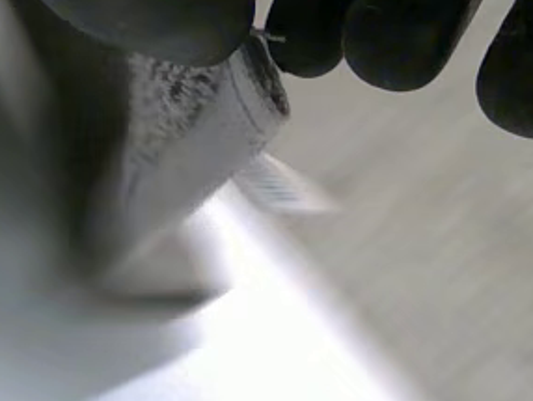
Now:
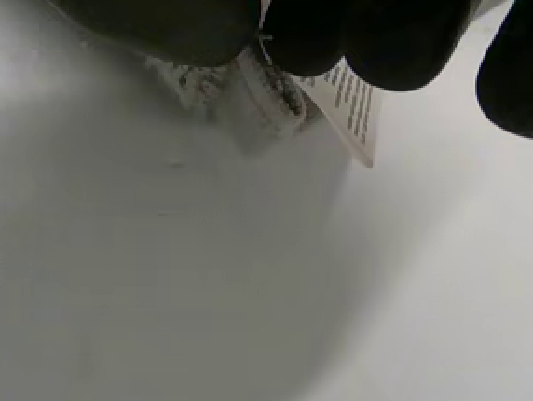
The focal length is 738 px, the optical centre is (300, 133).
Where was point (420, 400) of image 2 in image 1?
out of view
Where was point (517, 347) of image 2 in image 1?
out of view
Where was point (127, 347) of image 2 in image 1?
out of view
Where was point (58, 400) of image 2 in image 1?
out of view
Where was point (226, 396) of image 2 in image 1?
out of view
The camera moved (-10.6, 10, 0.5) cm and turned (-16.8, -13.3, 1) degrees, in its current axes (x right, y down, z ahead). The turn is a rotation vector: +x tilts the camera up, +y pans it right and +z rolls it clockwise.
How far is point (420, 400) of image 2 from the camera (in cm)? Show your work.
Match in image 1: out of view, so can't triangulate
Depth ≈ 18.6 cm
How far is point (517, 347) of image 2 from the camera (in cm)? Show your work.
Match in image 1: out of view, so can't triangulate
Depth ≈ 21.7 cm
